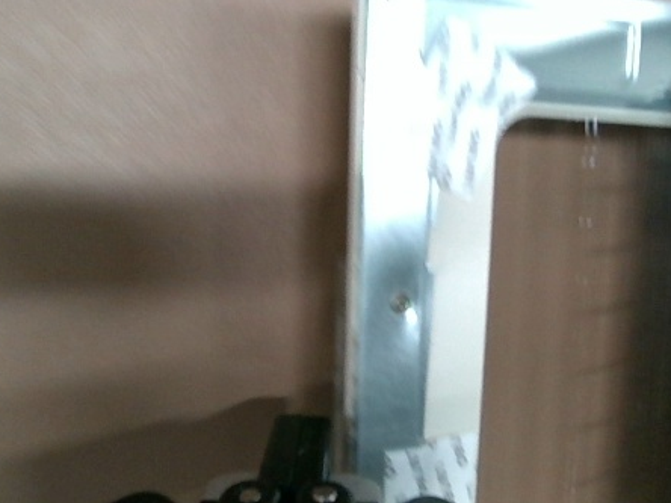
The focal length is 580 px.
- For this image, determine the depth of the door seen at [387, 254]. (Unit: cm) A rough figure will do. Number only.
= 15
- At what distance from the camera does the surface at [473, 246] appear in cm? A rough figure will do. Number only.
= 16
- Farther one, the surface at [570, 271] or the surface at [123, 203]?
= surface at [570, 271]
